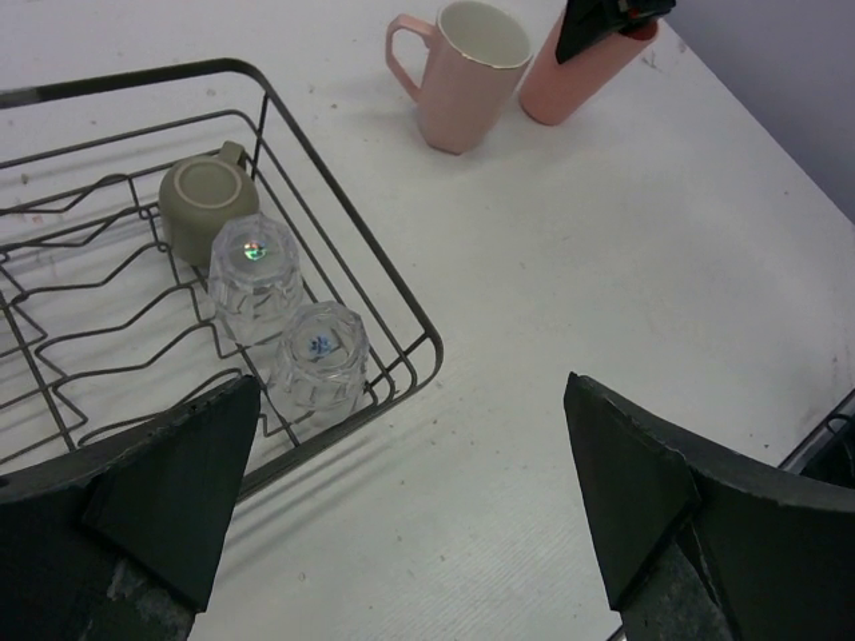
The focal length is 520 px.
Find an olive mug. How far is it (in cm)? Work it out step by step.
Location: (207, 199)
Edge pixels: (164, 223), (257, 193)
Apparent span = sqrt((257 - 164)**2 + (223 - 193)**2) = 98 px
Real span ~ 6.0 cm
Depth = focal length * real span / apparent span = 520 * 6.0 / 98 = 31.8 cm
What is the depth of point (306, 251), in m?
0.412
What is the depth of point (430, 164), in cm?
49.1
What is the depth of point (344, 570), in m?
0.329
